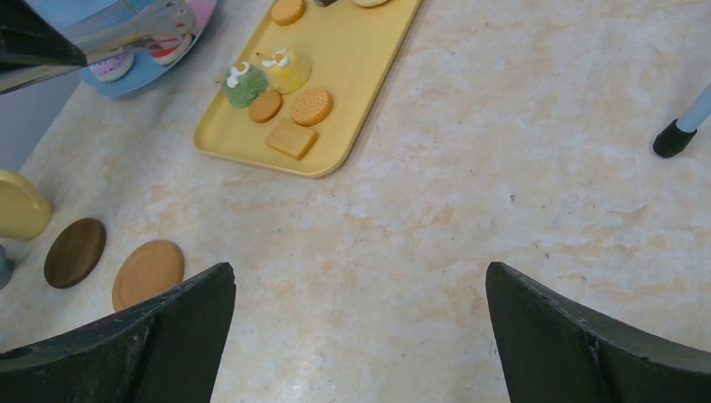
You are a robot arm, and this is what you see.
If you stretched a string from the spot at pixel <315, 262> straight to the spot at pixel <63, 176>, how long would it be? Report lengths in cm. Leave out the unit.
45.5
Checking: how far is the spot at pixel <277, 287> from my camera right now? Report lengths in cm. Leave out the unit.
39.3
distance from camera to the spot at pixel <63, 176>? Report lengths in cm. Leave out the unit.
61.9
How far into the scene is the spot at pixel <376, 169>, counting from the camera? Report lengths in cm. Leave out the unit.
41.0
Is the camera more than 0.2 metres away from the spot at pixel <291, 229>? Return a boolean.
True
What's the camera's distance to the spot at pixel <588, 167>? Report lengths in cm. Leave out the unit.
33.1
